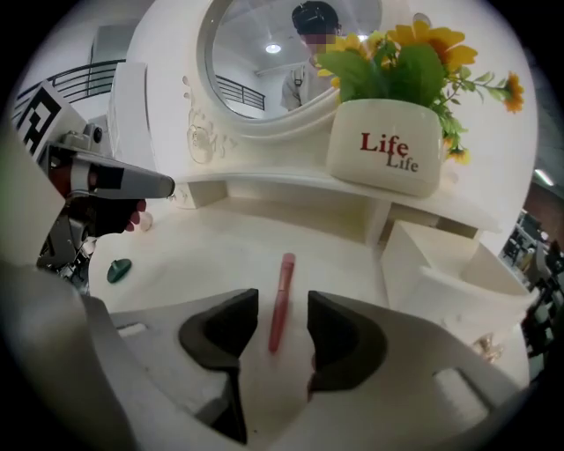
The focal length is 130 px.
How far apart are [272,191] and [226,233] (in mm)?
153

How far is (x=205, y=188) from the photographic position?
325 mm

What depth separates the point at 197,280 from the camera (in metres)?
0.14

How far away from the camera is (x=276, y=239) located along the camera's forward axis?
20.0 centimetres

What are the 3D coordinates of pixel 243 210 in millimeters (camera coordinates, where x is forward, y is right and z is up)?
(292, -89, 33)

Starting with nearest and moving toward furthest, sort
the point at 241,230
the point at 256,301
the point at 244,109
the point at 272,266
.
1. the point at 256,301
2. the point at 272,266
3. the point at 241,230
4. the point at 244,109

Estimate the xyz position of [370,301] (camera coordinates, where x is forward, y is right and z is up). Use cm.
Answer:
(10.5, 8.5, -7.5)

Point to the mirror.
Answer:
(256, 54)

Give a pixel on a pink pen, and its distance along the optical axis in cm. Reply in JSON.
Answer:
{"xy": [284, 274], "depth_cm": 14.2}

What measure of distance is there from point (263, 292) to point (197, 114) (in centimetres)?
47.9

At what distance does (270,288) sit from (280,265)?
3.3 centimetres

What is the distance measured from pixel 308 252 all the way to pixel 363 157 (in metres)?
0.13

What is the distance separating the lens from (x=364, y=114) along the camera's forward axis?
82 mm

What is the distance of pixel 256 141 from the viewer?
0.842 ft

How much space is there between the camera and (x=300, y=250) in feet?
0.58

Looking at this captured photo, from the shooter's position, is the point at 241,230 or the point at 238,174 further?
the point at 241,230

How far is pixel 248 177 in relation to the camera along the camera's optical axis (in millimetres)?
183

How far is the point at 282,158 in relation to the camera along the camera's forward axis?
26.1cm

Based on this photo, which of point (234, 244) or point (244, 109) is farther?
point (244, 109)
